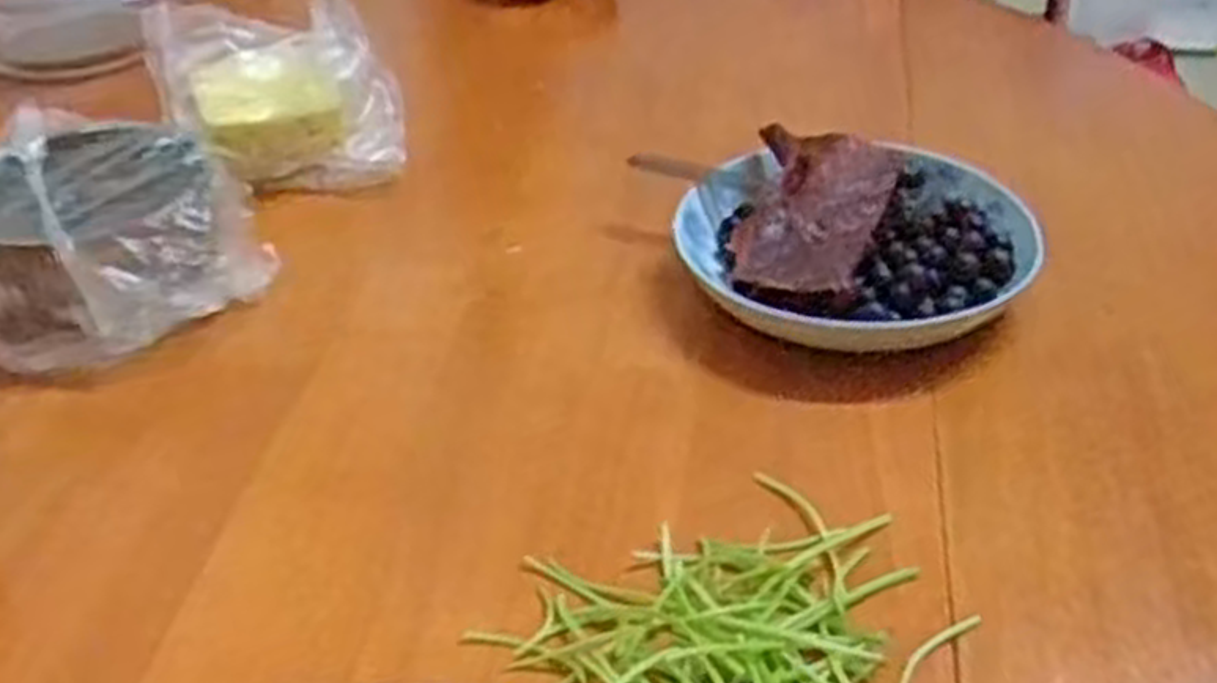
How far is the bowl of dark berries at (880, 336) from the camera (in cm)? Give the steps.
Edge pixels: (673, 249), (1047, 249)
Real size ≈ 18.2 cm
Size in the image = 1047 − 673 = 374 px
Focal length ≈ 1210 px
Depth = focal length × real size / size in the image = 1210 × 18.2 / 374 = 58.9 cm
